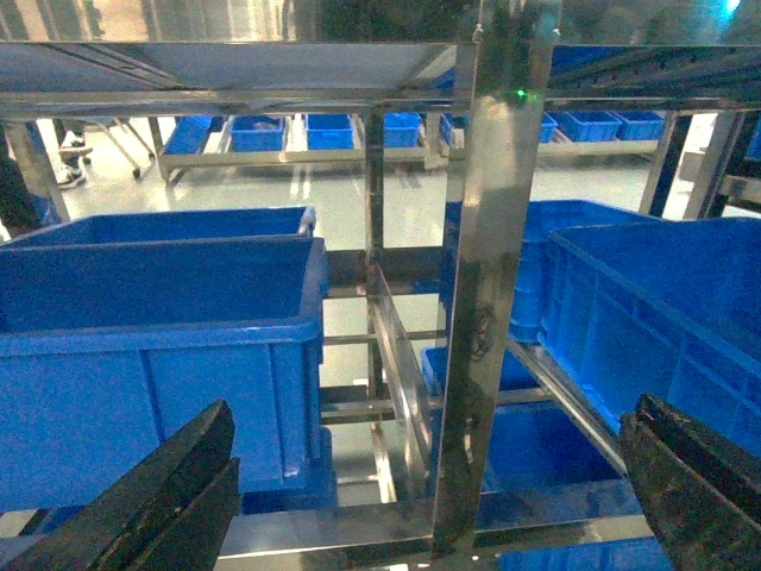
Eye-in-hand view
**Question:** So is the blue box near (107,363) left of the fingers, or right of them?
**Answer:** It's left for the blue box near (107,363).

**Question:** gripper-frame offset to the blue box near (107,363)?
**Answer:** Move the gripper 23.0 centimetres to the left, 16.6 centimetres down and 22.4 centimetres forward.

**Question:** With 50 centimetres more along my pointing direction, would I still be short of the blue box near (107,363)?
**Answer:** no

